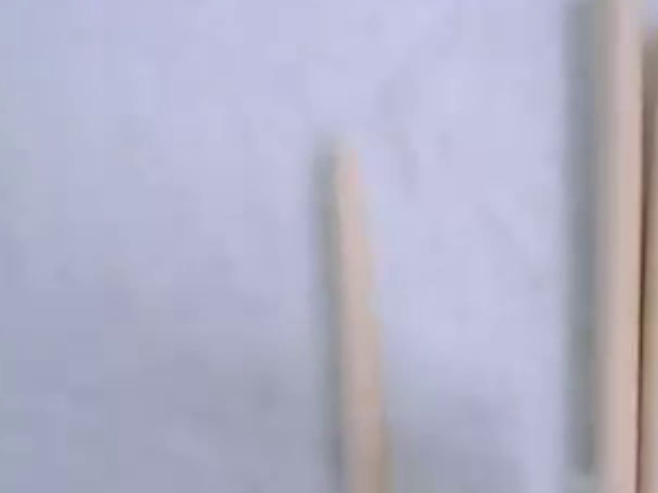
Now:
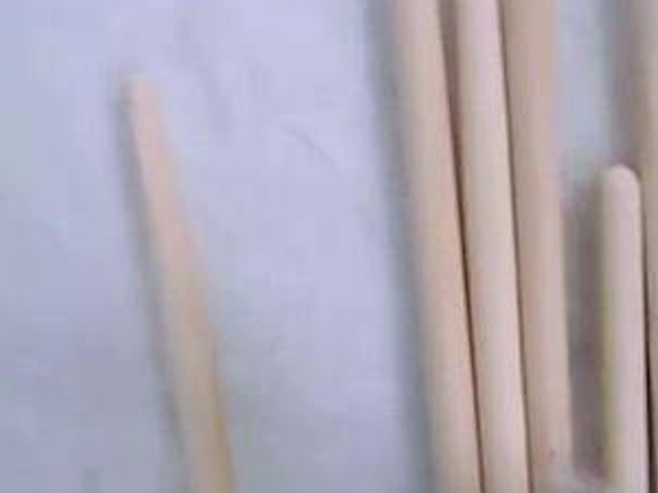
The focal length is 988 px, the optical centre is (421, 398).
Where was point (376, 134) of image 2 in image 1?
[550, 215]
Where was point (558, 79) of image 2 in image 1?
out of view
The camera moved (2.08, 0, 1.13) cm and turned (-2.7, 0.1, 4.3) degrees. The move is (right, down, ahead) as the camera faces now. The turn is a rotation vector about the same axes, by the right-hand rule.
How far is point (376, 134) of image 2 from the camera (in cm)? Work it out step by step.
In image 1: (550, 215)
Lens distortion: small
Corrected for the turn = (550, 215) rotated by (2.7, -0.1, -4.3) degrees = (534, 157)
Parallax in x = 534 - 376 = 158 px
Pixels from centre = 534 - 421 = 113 px
Depth = (focal length * move right - pixels from centre * move ahead) / parallax = (988 * 2.08 - 113 * 1.13) / 158 = (2055.04 - 127.69) / 158 = 1927.35 / 158 = 12.2 cm
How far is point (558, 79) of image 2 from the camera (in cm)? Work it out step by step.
In image 1: out of view, so can't triangulate
Estimated depth ~ 11.9 cm
